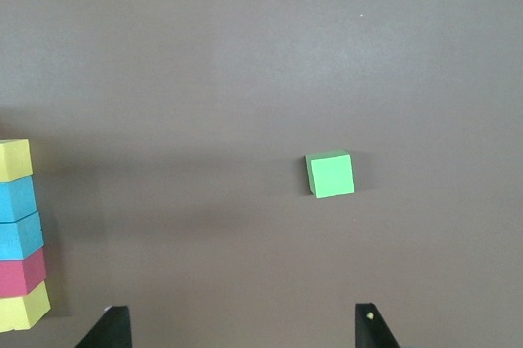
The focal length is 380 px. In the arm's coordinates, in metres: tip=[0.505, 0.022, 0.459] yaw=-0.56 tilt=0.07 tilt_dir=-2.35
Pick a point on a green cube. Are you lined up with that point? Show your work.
Green cube: pixel (330, 169)
Going straight down, the gripper lands at: (264, 154)
Gap right in the picture ≈ 0.098 m
Gap up in the picture ≈ -0.014 m
Picture right, in the arm's axes = (cos(yaw), sin(yaw)) = (cos(-0.56), sin(-0.56)) = (0.847, -0.531)
Picture up, in the arm's axes = (-sin(yaw), cos(yaw)) = (0.531, 0.847)
Move = gap right × picture right + gap up × picture up = 0.098 × (0.847, -0.531) + (-0.014) × (0.531, 0.847) = (0.076, -0.064) m
Goal = tip + move = (0.505, 0.022) + (0.076, -0.064) = (0.581, -0.042) m
Distance to move = √(0.076² + (-0.064)²) = 0.099 m
Lined up (within 0.02 m)? 0.099 ≥ 0.02, so no
